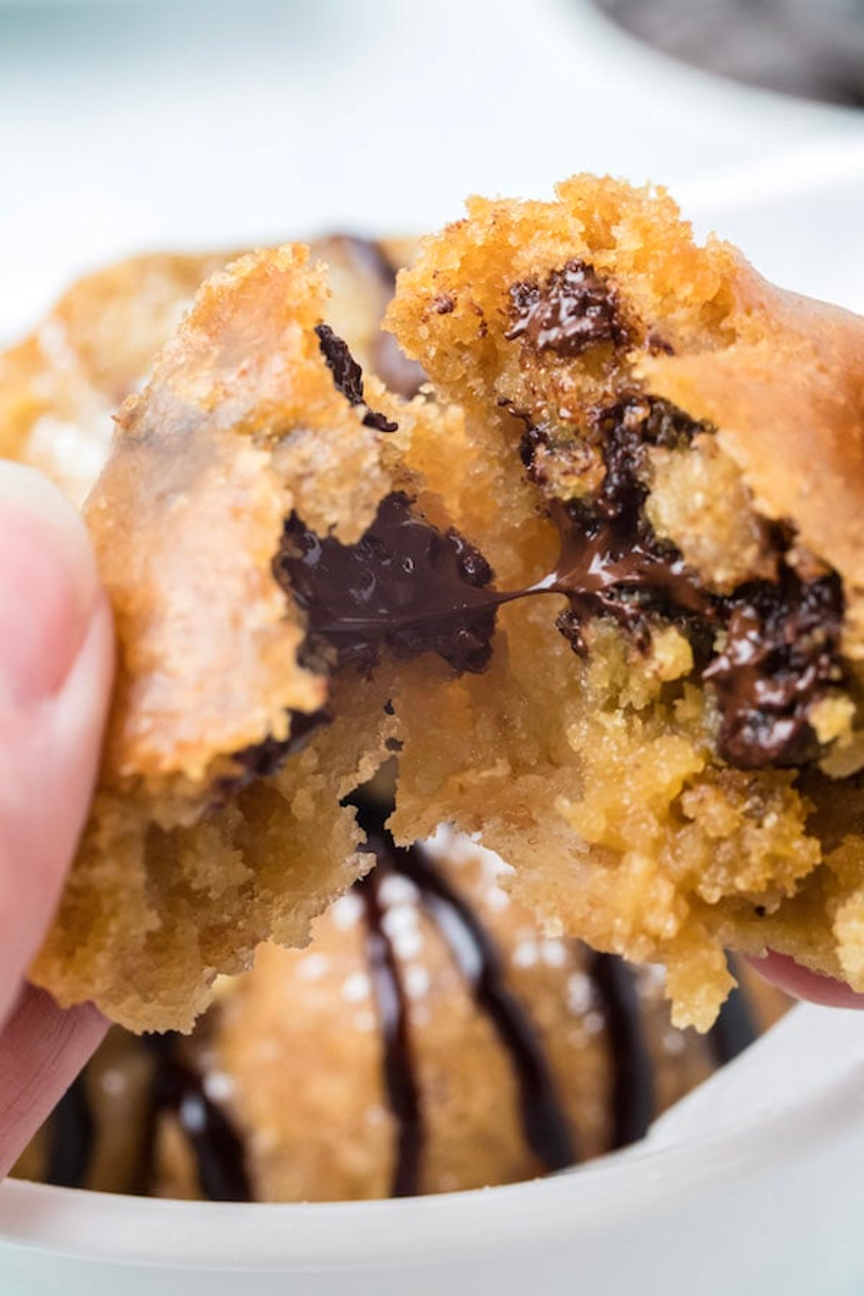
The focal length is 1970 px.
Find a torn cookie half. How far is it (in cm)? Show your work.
Position in the image: (232, 632)
Endpoints: (169, 1024), (301, 252)
Size in pixels = √((301 − 169)² + (1024 − 252)²) = 783 px
Actual size ≈ 4.3 cm
Distance from the camera = focal length × actual size / size in pixels = 1970 × 4.3 / 783 = 10.8 cm
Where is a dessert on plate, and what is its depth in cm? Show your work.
Position in the image: (390, 1054)
Endpoints: (22, 1158), (765, 985)
Size in pixels = √((765 − 22)² + (1158 − 985)²) = 763 px
Actual size ≈ 6.2 cm
Distance from the camera = focal length × actual size / size in pixels = 1970 × 6.2 / 763 = 16.0 cm
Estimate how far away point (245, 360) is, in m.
0.110
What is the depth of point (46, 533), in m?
0.103
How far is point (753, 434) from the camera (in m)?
0.104
